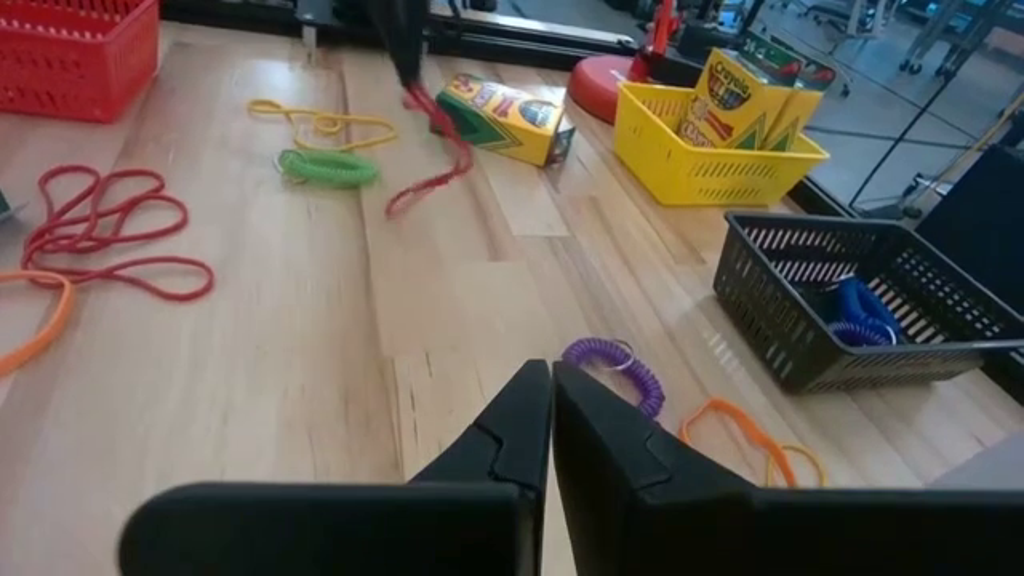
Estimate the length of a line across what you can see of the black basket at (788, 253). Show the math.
Physical size ≈ 16.3 cm
Opposite edges: (720, 302), (1000, 302)
Size in pixels = 1000 - 720 = 280 px
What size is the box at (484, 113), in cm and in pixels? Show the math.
Physical size ≈ 11.3 cm
Opposite edges: (438, 98), (570, 142)
Size in pixels = √((570 - 438)² + (142 - 98)²) = 139 px
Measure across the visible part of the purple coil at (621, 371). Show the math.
Physical size ≈ 5.2 cm
Opposite edges: (575, 341), (663, 399)
Size in pixels = √((663 - 575)² + (399 - 341)²) = 105 px
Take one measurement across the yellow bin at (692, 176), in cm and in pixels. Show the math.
Physical size ≈ 16.3 cm
Opposite edges: (614, 139), (818, 162)
Size in pixels = √((818 - 614)² + (162 - 139)²) = 205 px
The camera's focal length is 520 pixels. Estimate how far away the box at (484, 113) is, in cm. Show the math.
Distance = focal length · physical size / size in pixels = 520 · 11.3 / 139 = 42.3 cm
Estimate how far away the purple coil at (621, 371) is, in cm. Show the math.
Distance = focal length · physical size / size in pixels = 520 · 5.2 / 105 = 25.8 cm
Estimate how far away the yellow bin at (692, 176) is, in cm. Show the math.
Distance = focal length · physical size / size in pixels = 520 · 16.3 / 205 = 41.3 cm
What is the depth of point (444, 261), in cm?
30.4
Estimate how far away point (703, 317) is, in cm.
32.1
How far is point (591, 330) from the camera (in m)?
0.289
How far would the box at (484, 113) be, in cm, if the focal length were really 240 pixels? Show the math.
Distance = focal length · physical size / size in pixels = 240 · 11.3 / 139 = 19.5 cm
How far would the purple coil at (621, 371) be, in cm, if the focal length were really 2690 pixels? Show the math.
Distance = focal length · physical size / size in pixels = 2690 · 5.2 / 105 = 133.2 cm
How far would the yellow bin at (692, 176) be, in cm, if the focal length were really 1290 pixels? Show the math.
Distance = focal length · physical size / size in pixels = 1290 · 16.3 / 205 = 102.6 cm
